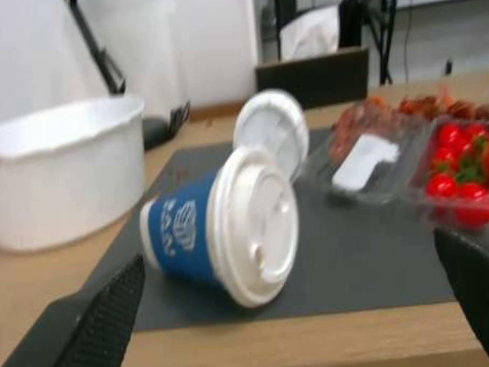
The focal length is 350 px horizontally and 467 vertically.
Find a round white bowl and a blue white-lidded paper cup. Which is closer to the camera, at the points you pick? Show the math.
Round white bowl: pixel (50, 175), depth ≈ 37.1 cm
Blue white-lidded paper cup: pixel (226, 230), depth ≈ 23.4 cm
Compare the depths: 23.4 < 37.1
Answer: blue white-lidded paper cup
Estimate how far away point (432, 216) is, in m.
0.32
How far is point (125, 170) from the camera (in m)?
0.44
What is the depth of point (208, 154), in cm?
59.6
